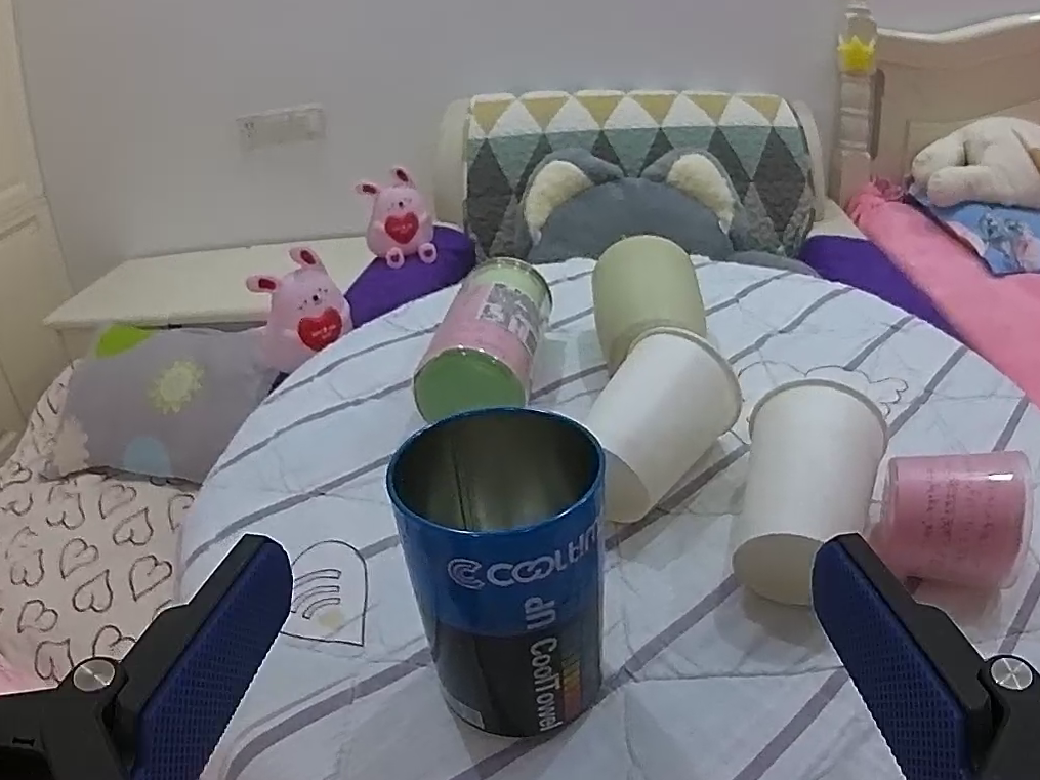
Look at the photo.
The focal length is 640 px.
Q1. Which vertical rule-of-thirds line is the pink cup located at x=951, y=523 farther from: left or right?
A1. Left.

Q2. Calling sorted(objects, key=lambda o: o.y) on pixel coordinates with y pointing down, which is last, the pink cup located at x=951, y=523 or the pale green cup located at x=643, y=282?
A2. The pink cup.

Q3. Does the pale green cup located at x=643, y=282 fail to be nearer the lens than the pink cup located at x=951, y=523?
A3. Yes.

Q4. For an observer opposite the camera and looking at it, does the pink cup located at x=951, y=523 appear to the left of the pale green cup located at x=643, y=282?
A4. Yes.

